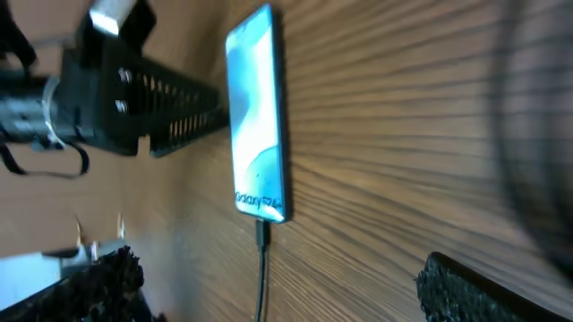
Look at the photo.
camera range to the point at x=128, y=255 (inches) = 4
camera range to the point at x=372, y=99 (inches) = 6
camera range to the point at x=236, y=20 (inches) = 10
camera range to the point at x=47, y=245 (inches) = 30
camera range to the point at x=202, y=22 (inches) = 12
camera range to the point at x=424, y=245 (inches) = 5
